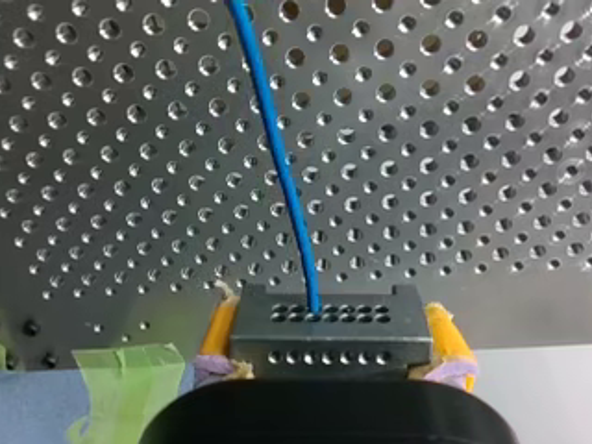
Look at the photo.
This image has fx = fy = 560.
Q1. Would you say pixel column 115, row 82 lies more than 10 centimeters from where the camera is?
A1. Yes

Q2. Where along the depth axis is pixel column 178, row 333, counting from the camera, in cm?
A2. Pixel column 178, row 333 sits about 36.1 centimeters away.

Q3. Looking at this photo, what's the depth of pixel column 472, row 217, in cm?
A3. I'd say 29.5 centimeters.

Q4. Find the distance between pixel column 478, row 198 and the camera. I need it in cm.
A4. 28.8 centimeters.

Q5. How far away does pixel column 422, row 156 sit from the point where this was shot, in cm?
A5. About 27.7 centimeters from the camera.

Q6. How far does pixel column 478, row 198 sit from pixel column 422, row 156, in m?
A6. Close to 0.040 meters.

